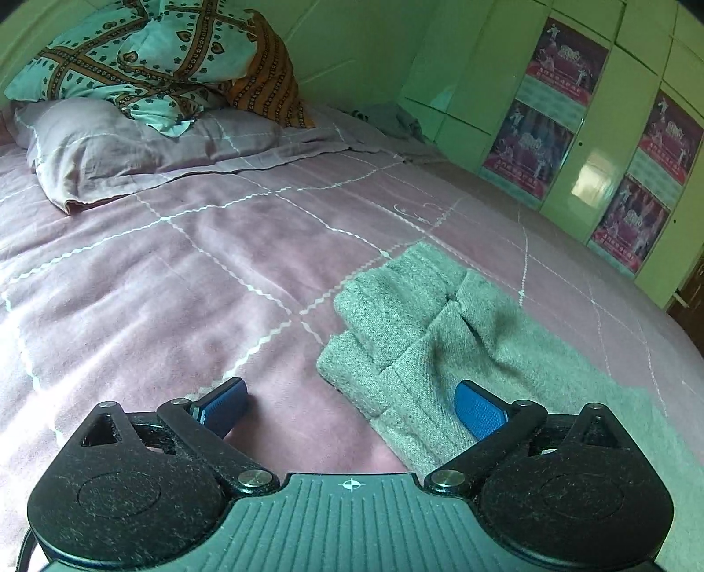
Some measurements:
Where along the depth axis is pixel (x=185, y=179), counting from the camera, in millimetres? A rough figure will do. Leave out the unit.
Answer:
331
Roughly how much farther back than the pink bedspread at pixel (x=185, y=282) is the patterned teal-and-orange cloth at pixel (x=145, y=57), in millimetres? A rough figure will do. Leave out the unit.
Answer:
112
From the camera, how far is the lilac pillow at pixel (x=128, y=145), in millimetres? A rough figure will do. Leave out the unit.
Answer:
298
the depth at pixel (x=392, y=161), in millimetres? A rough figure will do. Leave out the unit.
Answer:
715
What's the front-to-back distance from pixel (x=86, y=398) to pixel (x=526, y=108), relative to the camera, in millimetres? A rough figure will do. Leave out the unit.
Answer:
1471
